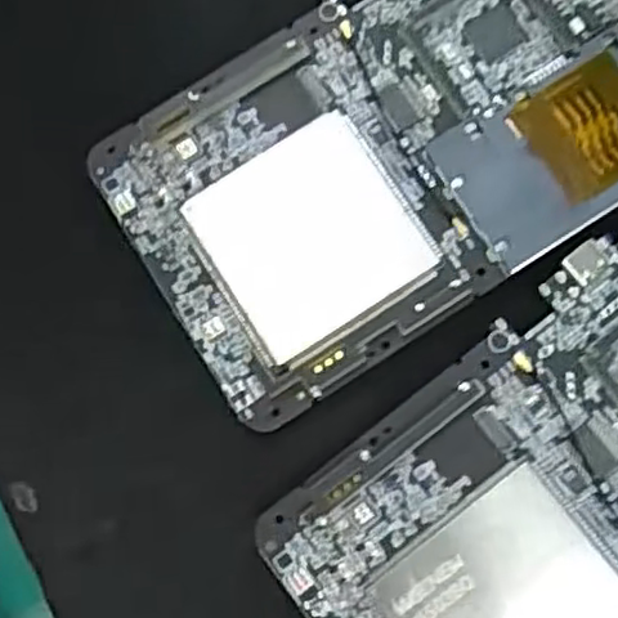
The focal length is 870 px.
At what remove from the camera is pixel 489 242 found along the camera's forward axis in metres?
0.18

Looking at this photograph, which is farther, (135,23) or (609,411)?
(135,23)

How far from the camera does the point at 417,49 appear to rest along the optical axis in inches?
7.35

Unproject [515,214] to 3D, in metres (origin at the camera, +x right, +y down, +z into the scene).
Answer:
(0.042, -0.019, 0.175)

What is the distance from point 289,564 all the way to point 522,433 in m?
0.05

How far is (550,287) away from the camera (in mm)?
174

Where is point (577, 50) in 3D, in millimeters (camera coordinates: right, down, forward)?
(56, -54, 181)

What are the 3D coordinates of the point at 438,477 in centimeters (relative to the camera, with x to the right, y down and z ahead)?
(2.6, 3.3, 17.0)

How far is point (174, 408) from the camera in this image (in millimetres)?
182

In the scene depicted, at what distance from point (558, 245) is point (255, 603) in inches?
3.72

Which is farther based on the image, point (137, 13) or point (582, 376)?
point (137, 13)

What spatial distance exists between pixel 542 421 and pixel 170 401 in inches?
2.98

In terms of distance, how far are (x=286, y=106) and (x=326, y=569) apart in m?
0.10

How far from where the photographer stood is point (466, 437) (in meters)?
0.17

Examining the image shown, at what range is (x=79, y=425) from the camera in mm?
183

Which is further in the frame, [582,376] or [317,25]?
[317,25]

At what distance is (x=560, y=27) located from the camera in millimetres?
185

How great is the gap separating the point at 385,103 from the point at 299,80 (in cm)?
2.0

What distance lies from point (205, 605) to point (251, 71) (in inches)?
4.41

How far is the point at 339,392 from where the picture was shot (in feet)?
0.59

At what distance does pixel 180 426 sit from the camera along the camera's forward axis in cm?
18.1
